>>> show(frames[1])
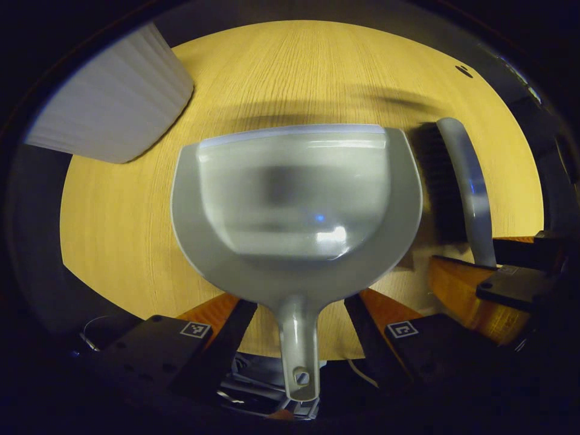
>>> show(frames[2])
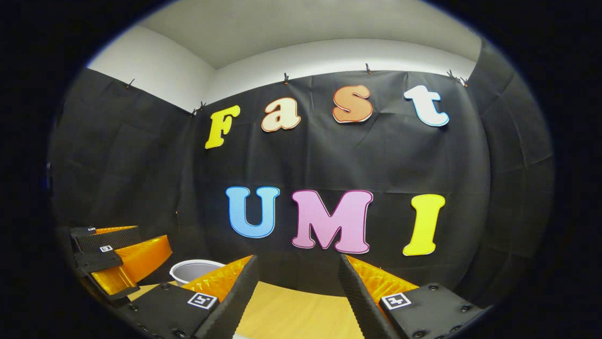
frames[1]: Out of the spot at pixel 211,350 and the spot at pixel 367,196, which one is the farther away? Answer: The spot at pixel 367,196.
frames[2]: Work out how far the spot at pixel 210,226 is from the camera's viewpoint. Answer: About 32.7in.
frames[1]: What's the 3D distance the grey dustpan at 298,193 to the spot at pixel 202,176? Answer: About 3.2in.
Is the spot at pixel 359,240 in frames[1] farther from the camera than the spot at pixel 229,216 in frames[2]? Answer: No.
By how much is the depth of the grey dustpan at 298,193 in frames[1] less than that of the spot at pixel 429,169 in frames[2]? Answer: 16.3in.
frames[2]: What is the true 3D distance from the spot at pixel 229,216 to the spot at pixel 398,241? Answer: About 31.6in.
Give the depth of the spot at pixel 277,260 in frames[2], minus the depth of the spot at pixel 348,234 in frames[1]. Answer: 21.9in.
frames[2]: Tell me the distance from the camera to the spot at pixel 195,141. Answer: About 39.1in.
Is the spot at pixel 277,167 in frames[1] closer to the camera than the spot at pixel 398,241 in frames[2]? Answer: Yes.
